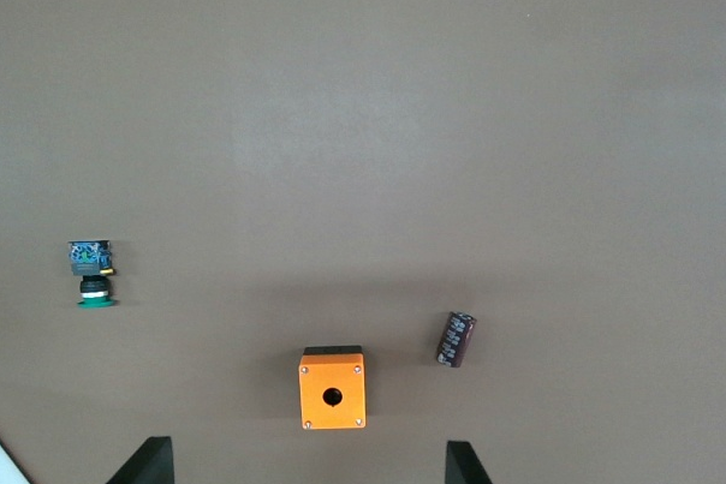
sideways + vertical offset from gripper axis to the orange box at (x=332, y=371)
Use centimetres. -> right 0.1 centimeters / down 7.9 centimeters
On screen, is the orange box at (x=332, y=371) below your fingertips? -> no
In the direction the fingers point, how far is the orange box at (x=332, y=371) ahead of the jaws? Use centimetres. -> ~34.5 centimeters
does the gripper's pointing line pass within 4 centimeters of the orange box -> no
